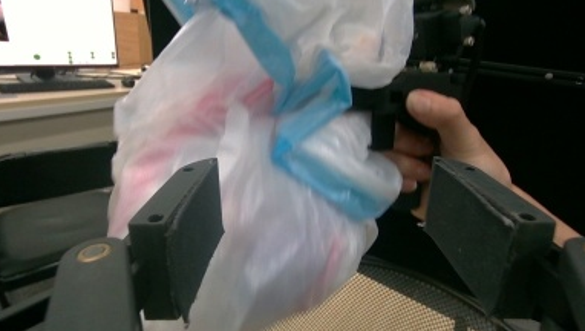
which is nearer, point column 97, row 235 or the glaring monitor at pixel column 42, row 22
point column 97, row 235
